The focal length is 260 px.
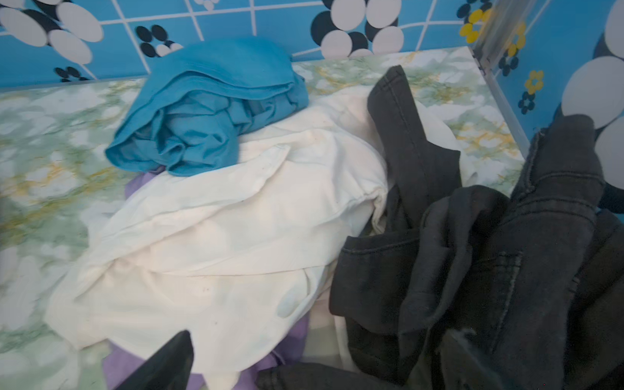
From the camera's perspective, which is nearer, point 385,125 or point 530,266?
point 530,266

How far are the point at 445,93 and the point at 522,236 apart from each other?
0.959 ft

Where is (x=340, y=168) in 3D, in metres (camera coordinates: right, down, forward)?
(0.028, -0.024, 0.247)

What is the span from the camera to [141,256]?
226mm

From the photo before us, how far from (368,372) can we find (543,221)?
0.17m

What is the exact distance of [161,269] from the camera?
0.22 metres

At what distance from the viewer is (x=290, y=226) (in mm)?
224

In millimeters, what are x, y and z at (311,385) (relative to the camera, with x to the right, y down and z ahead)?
(0, 129, 182)

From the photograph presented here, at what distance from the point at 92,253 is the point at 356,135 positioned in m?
0.29

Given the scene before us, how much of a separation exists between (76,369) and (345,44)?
0.55 m

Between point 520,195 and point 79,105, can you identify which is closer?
point 520,195

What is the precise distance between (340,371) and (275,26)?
464mm

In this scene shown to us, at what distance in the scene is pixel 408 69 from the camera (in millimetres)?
423

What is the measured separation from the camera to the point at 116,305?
220 mm

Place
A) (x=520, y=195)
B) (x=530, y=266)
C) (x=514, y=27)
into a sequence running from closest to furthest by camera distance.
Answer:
1. (x=530, y=266)
2. (x=520, y=195)
3. (x=514, y=27)

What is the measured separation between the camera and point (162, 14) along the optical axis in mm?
407

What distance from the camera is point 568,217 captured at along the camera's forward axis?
6.00 inches

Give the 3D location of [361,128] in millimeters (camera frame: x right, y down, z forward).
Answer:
(65, -79, 328)

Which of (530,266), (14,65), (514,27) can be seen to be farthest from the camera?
(14,65)

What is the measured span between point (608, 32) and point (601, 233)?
27.1cm

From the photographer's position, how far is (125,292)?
8.77 inches

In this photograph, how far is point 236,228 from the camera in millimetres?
227

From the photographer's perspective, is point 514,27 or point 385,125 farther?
point 514,27
